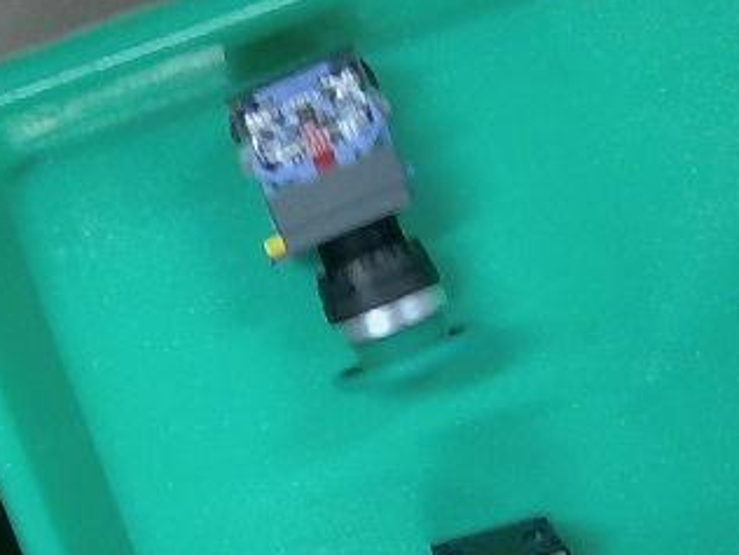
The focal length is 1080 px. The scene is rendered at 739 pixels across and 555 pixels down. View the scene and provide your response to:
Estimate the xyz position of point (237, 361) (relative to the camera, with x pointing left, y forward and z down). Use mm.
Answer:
(36, 290, 23)

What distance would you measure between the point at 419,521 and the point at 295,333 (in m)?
0.063

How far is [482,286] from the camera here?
288mm

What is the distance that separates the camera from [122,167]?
283 mm

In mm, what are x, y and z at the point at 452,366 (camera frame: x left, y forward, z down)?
(-22, 292, 24)

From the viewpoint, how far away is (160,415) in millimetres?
292

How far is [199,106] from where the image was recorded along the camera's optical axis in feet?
0.916

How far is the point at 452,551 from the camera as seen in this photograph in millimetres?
292

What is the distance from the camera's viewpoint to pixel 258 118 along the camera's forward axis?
25.6cm

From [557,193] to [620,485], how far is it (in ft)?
0.266

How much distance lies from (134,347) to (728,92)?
0.166 m

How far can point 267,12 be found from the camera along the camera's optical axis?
256mm

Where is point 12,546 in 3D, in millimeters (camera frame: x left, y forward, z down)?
(101, 296, 76)

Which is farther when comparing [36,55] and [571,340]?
[571,340]

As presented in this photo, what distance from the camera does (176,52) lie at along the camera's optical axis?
25.9 cm

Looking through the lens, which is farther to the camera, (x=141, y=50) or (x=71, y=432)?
(x=71, y=432)

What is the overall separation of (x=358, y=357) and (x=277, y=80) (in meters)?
0.070

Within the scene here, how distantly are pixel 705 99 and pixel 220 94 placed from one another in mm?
121

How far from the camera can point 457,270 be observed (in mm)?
288

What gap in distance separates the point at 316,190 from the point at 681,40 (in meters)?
0.099

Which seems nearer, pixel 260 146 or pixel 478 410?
pixel 260 146
